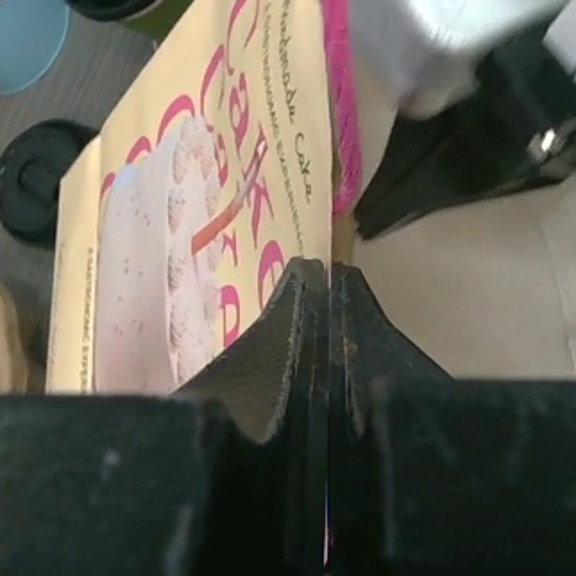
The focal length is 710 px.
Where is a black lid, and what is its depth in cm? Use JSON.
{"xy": [43, 152], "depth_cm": 46.2}
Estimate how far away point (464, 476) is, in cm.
3.2
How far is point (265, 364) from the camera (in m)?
0.089
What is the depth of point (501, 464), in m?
0.032
